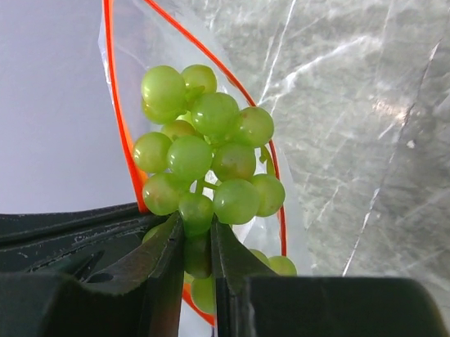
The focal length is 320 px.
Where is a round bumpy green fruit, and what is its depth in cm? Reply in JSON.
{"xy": [237, 199], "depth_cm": 12.1}
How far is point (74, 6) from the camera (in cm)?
54.1
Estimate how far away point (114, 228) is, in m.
0.140
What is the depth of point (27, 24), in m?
0.522
